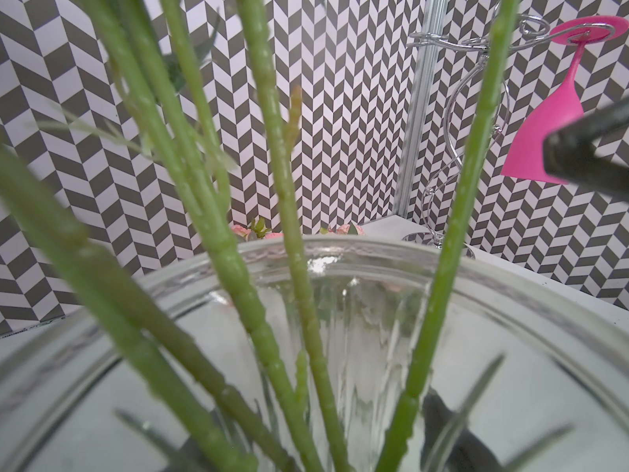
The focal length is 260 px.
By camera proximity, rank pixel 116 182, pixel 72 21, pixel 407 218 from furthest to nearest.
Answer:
pixel 407 218 > pixel 116 182 > pixel 72 21

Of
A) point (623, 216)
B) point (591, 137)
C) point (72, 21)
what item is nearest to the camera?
point (591, 137)

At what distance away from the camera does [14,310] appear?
33.0cm

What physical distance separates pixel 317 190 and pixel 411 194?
0.347 metres

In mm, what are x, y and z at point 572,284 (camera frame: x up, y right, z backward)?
(-99, 553, -571)

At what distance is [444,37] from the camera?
0.630m

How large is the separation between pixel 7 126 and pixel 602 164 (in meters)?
0.480

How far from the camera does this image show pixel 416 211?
2.616ft

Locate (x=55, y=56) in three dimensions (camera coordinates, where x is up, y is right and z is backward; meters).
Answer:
(0.182, -0.282, -0.288)

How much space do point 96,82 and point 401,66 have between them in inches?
23.22

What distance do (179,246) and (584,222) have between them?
0.773m

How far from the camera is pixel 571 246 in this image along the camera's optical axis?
1.831ft

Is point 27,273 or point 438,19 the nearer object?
point 27,273

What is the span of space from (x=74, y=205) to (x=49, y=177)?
38 millimetres

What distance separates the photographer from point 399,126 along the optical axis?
70.1 cm

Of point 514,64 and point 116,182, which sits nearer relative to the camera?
point 116,182

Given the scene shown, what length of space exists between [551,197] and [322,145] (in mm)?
489

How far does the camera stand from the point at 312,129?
1.728ft

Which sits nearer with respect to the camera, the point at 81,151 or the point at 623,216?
the point at 81,151

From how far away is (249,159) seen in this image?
18.97 inches

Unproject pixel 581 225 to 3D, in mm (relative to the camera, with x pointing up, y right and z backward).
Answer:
(19, 536, -539)

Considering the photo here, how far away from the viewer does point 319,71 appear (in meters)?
0.490

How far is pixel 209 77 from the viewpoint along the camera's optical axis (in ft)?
1.323
